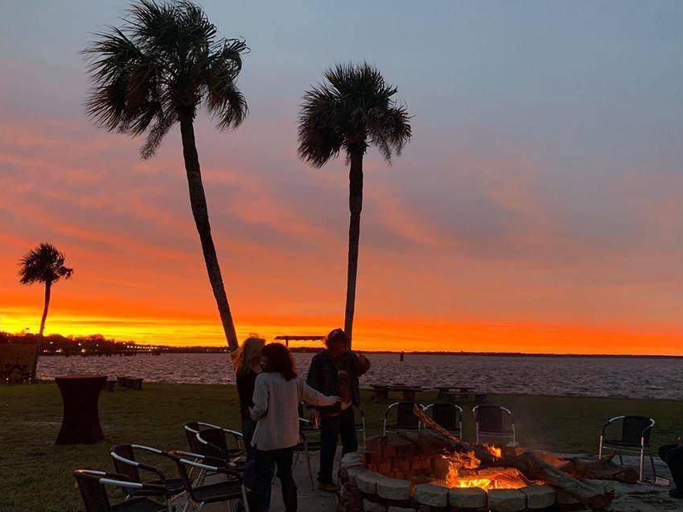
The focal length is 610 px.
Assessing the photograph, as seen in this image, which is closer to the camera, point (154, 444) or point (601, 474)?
point (601, 474)

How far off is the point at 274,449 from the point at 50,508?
9.59 ft

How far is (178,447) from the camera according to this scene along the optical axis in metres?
10.4

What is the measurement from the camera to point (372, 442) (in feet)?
20.8

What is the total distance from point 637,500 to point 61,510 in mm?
5992

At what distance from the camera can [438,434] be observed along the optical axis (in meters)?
6.19

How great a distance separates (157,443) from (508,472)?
24.6ft

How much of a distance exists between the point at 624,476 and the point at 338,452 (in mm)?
4228

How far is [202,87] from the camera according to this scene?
12623mm

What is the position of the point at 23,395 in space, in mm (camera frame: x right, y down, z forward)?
(-11189, 4919, 21351)

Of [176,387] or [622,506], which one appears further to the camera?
[176,387]

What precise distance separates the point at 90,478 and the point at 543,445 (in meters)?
9.09

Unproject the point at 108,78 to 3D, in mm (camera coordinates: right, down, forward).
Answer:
(-4770, -3630, 12419)

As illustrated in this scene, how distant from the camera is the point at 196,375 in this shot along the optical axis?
64.8 metres

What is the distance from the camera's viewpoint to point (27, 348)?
3114cm

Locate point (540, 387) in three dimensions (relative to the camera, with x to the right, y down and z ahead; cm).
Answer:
(1444, 955, 4398)

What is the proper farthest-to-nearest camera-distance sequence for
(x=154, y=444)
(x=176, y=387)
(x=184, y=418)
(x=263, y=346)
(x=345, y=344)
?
(x=176, y=387)
(x=184, y=418)
(x=154, y=444)
(x=345, y=344)
(x=263, y=346)

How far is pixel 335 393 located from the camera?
6844 millimetres

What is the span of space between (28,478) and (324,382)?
4.17 m

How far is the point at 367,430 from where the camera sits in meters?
12.6

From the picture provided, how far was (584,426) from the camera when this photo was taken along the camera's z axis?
14.1m

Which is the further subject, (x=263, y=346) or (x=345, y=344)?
(x=345, y=344)

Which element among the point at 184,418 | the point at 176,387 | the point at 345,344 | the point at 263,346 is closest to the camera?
the point at 263,346
